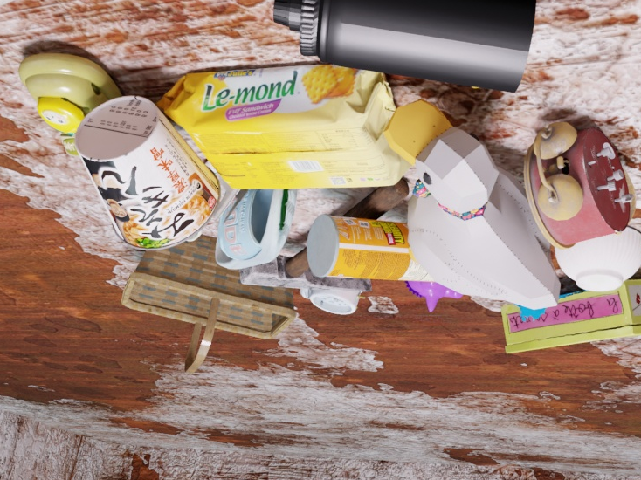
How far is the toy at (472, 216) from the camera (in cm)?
84.4
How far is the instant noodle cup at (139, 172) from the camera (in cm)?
82.2
